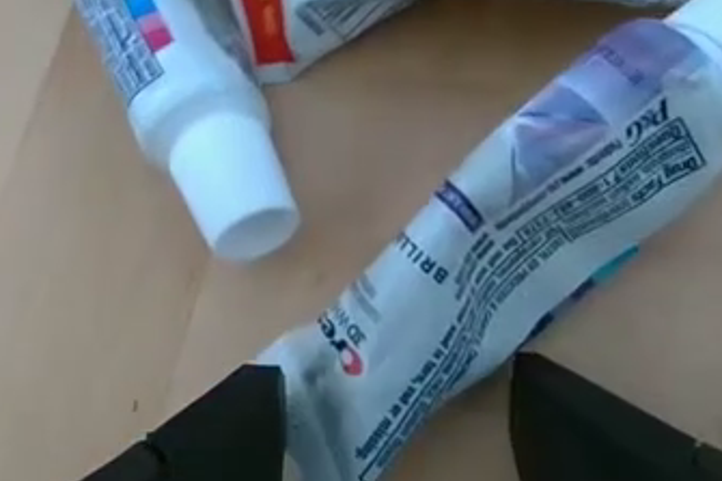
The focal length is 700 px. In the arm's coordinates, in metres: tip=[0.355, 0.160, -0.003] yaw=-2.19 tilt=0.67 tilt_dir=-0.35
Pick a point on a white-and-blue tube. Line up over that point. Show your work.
White-and-blue tube: pixel (542, 227)
Spot straight below the gripper: (395, 377)
Gap right in the image ≈ 0.023 m
Gap up in the image ≈ 0.018 m
Image right, in the arm's axes = (cos(yaw), sin(yaw)) = (cos(-2.19), sin(-2.19)) = (-0.580, -0.814)
Image up, in the arm's axes = (-sin(yaw), cos(yaw)) = (0.814, -0.580)
Move = gap right · image right + gap up · image up = 0.023 · (-0.580, -0.814) + 0.018 · (0.814, -0.580) = (0.001, -0.029) m
New position = tip + move = (0.355, 0.160) + (0.001, -0.029) = (0.356, 0.131) m
Distance to move = √(0.001² + (-0.029)²) = 0.029 m
Lined up already (within 0.02 m)? 0.029 ≥ 0.02, so no
